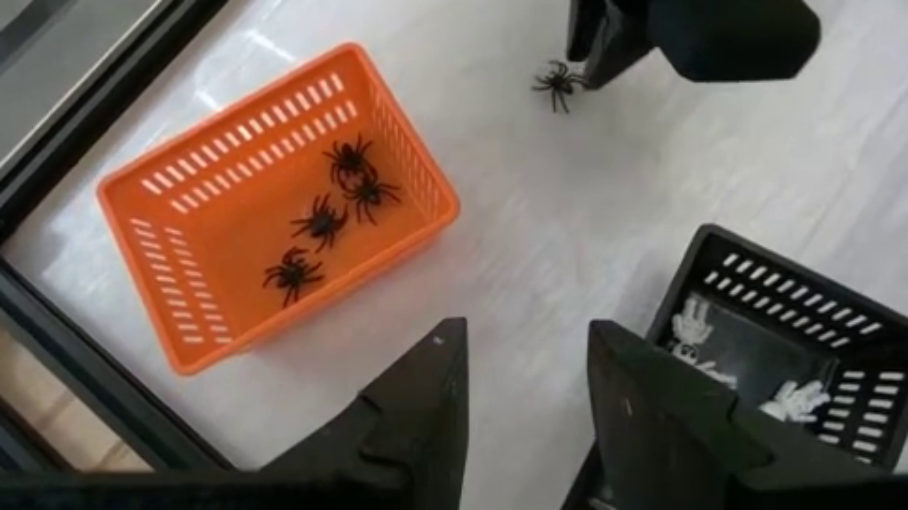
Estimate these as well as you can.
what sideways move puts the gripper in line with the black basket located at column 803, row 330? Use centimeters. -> right by 15.5 cm
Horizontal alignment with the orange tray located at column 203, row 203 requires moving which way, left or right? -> left
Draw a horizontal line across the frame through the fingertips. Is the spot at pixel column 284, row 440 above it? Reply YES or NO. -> NO
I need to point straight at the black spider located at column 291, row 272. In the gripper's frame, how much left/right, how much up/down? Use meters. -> left by 0.113 m / down by 0.077 m
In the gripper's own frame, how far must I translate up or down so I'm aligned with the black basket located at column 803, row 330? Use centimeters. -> down by 9.2 cm
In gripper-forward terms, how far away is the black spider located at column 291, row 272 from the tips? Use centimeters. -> ~21.4 cm
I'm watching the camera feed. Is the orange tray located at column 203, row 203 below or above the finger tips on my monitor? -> above
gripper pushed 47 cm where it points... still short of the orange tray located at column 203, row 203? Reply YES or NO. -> NO
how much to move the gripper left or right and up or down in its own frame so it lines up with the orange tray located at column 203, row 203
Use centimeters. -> left by 16.5 cm / down by 4.3 cm
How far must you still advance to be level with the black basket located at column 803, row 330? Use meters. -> ~0.175 m
